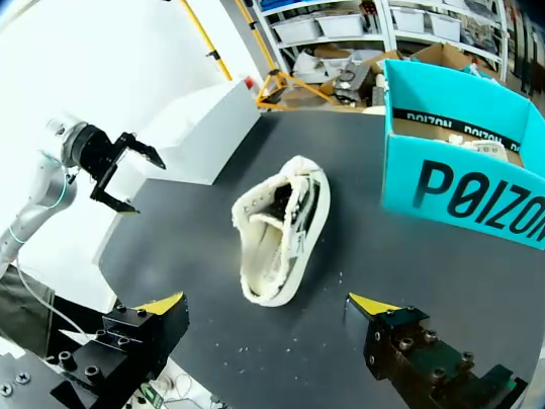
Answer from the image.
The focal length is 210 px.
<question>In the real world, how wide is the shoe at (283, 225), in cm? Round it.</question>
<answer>~13 cm</answer>
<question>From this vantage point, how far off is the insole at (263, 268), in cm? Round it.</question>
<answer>~31 cm</answer>
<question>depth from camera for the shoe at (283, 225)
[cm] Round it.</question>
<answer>~28 cm</answer>
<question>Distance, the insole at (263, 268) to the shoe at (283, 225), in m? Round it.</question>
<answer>~0.08 m</answer>
